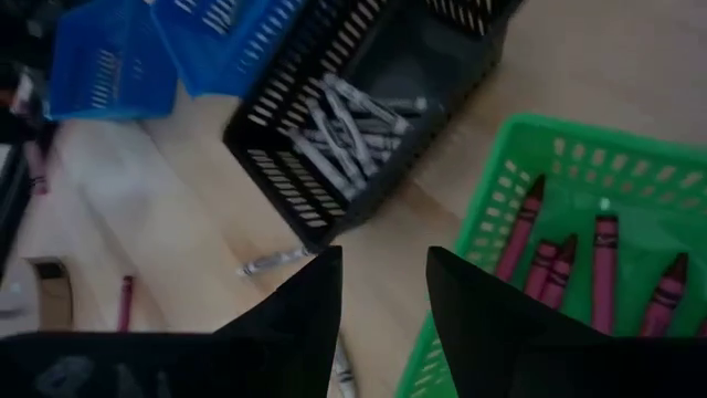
Between the spot at pixel (x=213, y=293) and the spot at pixel (x=663, y=110), the one lying at greater depth is the spot at pixel (x=213, y=293).
Between the black tray at pixel (x=333, y=123) and the green tray at pixel (x=530, y=210), the one lying at greater depth is the black tray.
Between the spot at pixel (x=264, y=27) and the spot at pixel (x=529, y=77), the one lying at greater depth is the spot at pixel (x=264, y=27).
Between the spot at pixel (x=87, y=326) and the spot at pixel (x=197, y=73), the one lying at greater depth is the spot at pixel (x=87, y=326).
Seen from the camera, the spot at pixel (x=539, y=150) lies at a depth of 15.5 centimetres.
